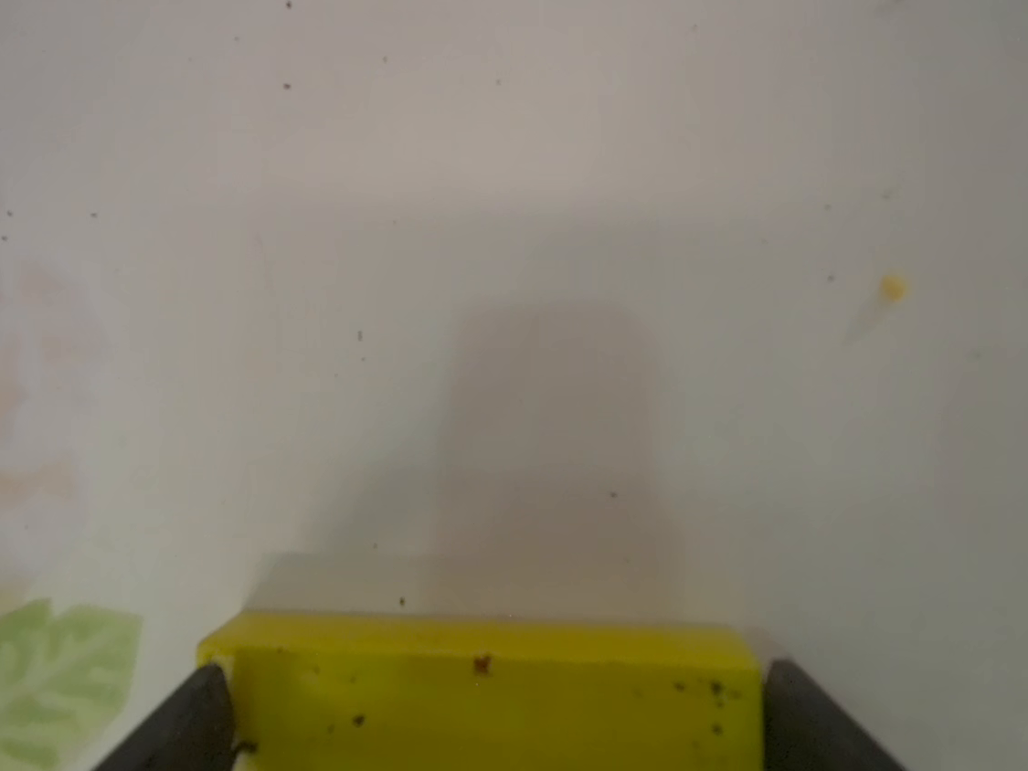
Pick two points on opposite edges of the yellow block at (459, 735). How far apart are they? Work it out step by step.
True size ≈ 7.6 cm
Opposite edges: (238, 728), (761, 746)
Size in pixels = sqrt((761 - 238)^2 + (746 - 728)^2) = 523 px
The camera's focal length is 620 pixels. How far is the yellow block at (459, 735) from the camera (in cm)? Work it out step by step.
Distance = focal length * true size / size in pixels = 620 * 7.6 / 523 = 9.0 cm
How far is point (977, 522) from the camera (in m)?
0.104
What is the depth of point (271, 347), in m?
0.116
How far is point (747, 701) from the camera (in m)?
0.087
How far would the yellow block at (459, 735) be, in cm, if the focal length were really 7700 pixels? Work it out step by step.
Distance = focal length * true size / size in pixels = 7700 * 7.6 / 523 = 111.9 cm
